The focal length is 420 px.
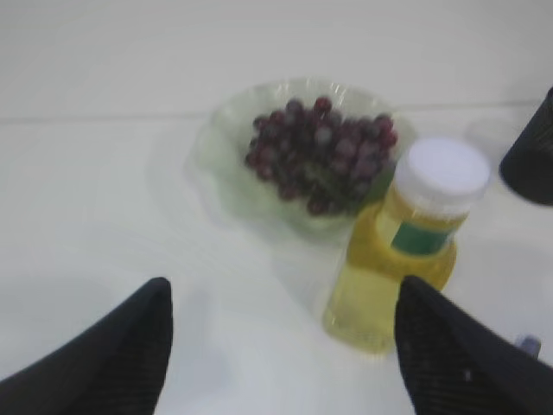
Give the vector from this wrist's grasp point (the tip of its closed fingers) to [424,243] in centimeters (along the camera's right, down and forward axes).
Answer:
(7.6, -0.5, 10.5)

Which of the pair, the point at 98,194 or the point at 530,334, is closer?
the point at 530,334

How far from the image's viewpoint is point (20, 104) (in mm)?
482

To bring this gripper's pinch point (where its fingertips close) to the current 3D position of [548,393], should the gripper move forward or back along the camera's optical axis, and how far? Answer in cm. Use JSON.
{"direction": "back", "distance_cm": 5.5}

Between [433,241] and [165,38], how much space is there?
481 millimetres

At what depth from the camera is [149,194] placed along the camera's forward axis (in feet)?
1.368

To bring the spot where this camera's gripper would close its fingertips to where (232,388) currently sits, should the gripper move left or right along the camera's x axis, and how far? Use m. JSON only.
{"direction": "left", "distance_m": 0.035}

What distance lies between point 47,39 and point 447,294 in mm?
563

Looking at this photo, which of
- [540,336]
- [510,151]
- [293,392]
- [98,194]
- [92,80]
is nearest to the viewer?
[293,392]

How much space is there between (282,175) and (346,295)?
0.142 m

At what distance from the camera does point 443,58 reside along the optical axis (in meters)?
0.587

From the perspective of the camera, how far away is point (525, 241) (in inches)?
16.09

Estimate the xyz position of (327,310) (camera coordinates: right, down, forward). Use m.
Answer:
(0.041, 0.096, 0.349)

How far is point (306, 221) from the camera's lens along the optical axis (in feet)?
1.317

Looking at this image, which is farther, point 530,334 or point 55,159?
point 55,159

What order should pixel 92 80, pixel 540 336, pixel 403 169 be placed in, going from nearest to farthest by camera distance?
pixel 403 169, pixel 540 336, pixel 92 80

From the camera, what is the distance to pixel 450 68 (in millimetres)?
573

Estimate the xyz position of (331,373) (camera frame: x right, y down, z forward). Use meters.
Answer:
(0.042, 0.137, 0.325)

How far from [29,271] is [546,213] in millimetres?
486

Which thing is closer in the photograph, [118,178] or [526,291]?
[526,291]

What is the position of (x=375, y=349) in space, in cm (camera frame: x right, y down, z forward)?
(7.5, 11.8, 32.3)

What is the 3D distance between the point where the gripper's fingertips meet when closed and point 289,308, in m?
0.242

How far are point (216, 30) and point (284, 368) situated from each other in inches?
17.95

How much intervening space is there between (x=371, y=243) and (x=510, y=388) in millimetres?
180

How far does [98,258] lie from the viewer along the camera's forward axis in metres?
0.373

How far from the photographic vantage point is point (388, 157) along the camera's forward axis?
39.6 cm

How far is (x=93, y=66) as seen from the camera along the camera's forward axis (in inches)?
20.88
